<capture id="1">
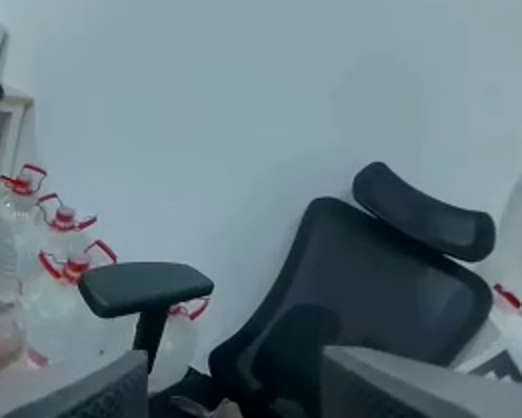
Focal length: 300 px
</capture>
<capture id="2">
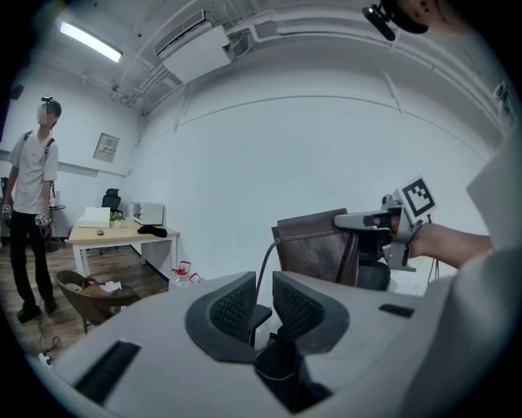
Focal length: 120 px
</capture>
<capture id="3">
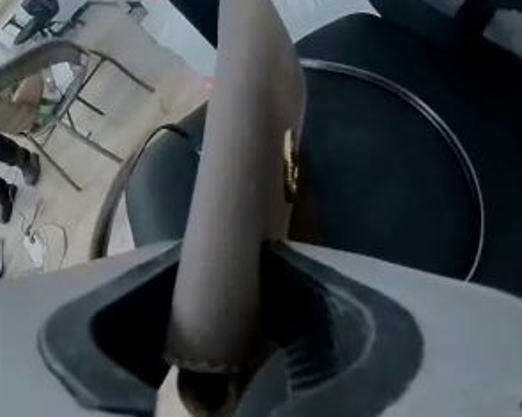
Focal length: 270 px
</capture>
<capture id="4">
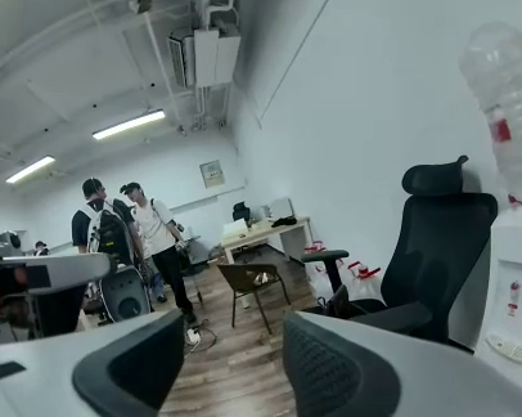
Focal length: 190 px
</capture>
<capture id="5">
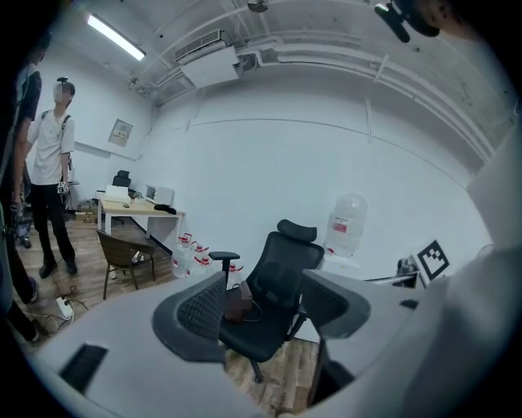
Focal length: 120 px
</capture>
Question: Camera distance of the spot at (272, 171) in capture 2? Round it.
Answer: Depth: 35 inches.

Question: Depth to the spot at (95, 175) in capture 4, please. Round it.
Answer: 138 inches.

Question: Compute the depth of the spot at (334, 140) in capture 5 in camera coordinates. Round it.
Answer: Roughly 43 inches from the viewpoint.

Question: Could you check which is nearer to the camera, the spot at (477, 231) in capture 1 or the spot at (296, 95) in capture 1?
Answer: The spot at (477, 231) in capture 1 is closer to the camera.

